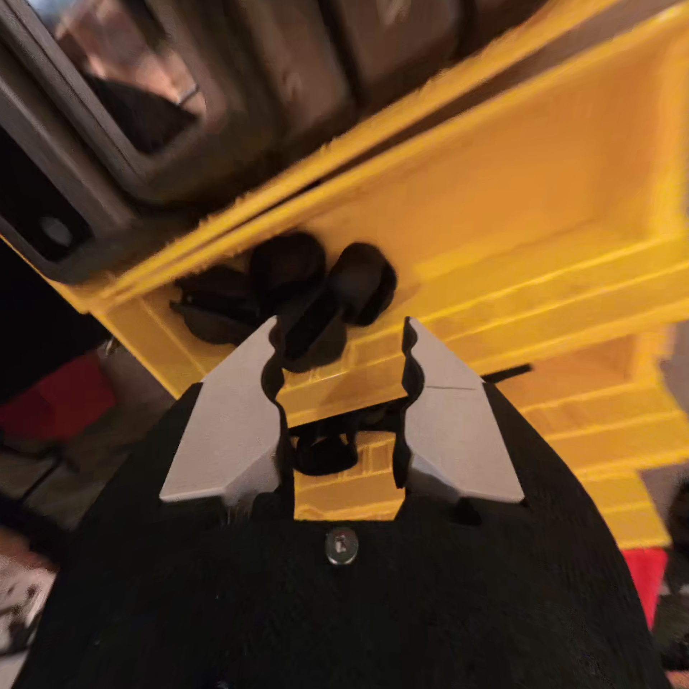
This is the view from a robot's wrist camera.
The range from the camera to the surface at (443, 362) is 10.1 cm.
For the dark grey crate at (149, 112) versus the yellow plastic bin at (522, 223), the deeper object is the yellow plastic bin.
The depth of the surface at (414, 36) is 11.3 cm.
